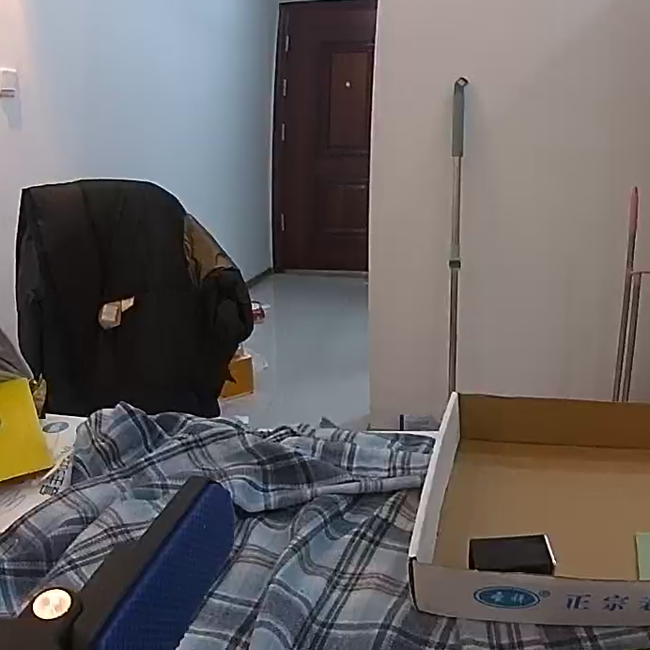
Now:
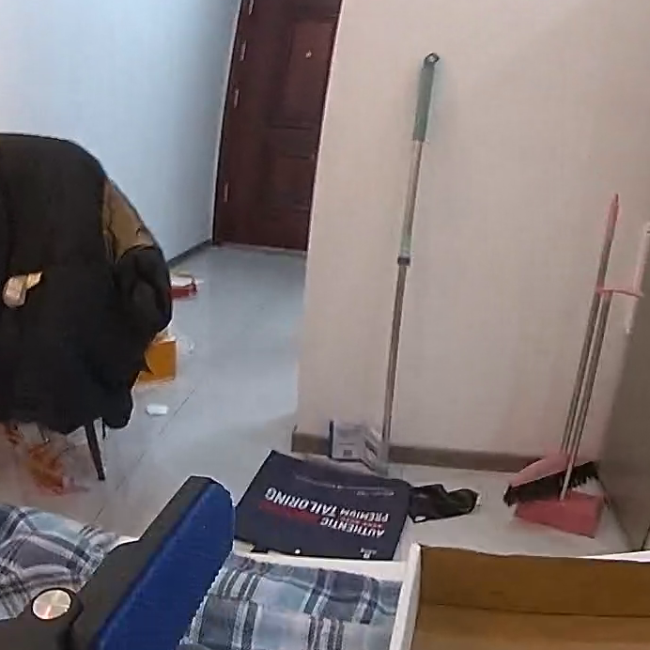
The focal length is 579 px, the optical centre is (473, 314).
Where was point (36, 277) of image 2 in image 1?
[129, 302]
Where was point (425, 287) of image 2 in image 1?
[477, 290]
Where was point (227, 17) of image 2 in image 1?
[266, 57]
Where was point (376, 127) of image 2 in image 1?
[418, 148]
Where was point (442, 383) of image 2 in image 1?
[499, 373]
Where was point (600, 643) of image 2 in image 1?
[578, 461]
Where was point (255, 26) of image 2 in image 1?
[294, 63]
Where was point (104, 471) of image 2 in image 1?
hidden
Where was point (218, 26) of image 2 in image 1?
[258, 67]
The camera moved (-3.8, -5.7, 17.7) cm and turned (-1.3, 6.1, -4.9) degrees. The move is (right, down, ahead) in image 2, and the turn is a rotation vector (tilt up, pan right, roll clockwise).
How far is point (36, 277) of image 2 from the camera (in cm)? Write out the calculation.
In image 1: (129, 302)
Lens distortion: too large to triangulate
Estimated depth ≈ 96.8 cm
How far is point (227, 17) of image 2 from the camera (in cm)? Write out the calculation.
In image 1: (266, 57)
Lens distortion: too large to triangulate
Estimated depth ≈ 346.3 cm
